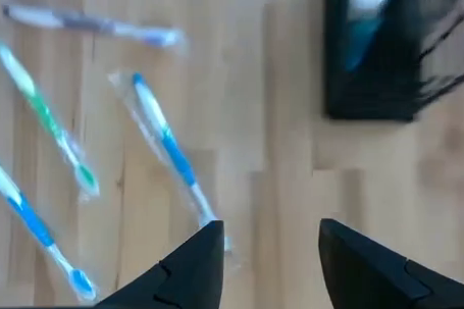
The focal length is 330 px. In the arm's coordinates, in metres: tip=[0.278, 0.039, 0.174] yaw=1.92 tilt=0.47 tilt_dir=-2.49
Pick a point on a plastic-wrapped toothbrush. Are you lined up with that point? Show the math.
Plastic-wrapped toothbrush: pixel (162, 37)
Going straight down, the gripper lands at: (290, 220)
Gap right in the picture ≈ -0.114 m
Gap up in the picture ≈ 0.169 m
Picture right, in the arm's axes = (cos(yaw), sin(yaw)) = (cos(1.92), sin(1.92)) = (-0.342, 0.940)
Picture up, in the arm's axes = (-sin(yaw), cos(yaw)) = (-0.940, -0.342)
Move = gap right × picture right + gap up × picture up = -0.114 × (-0.342, 0.940) + 0.169 × (-0.940, -0.342) = (-0.120, -0.165) m
Target = tip + move = (0.278, 0.039) + (-0.120, -0.165) = (0.158, -0.126) m
Distance to move = √((-0.120)² + (-0.165)²) = 0.204 m
Lined up (within 0.02 m)? 0.204 ≥ 0.02, so no
